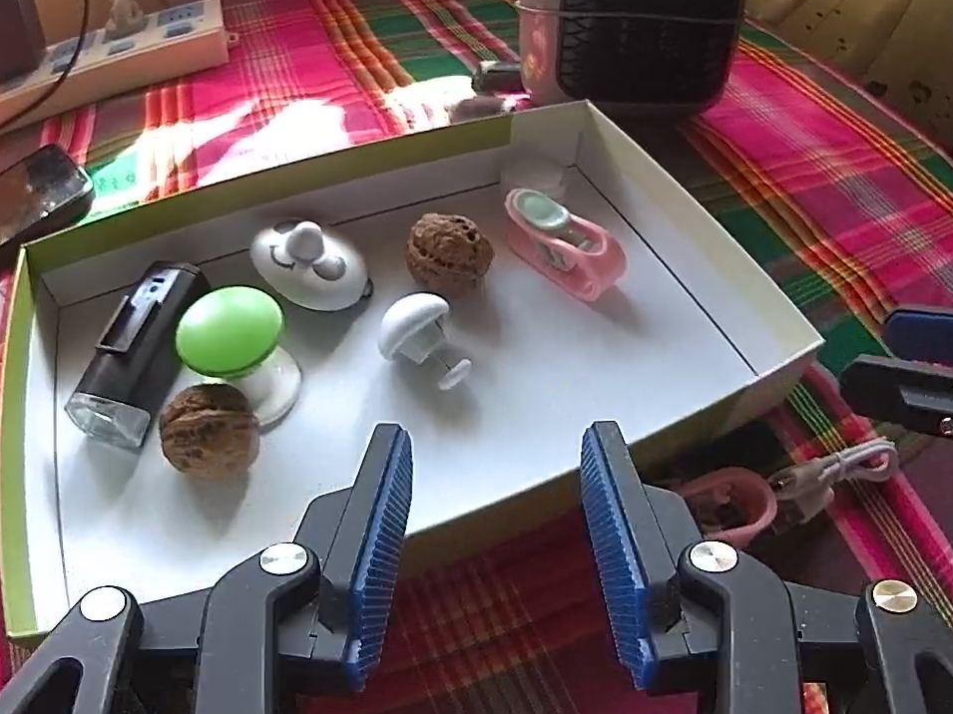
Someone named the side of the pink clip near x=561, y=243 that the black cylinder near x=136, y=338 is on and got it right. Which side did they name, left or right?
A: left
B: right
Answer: A: left
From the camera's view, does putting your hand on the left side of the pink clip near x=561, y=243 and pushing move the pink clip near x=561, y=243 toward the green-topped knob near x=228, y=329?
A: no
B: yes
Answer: A: no
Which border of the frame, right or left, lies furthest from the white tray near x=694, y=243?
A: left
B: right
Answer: A: left
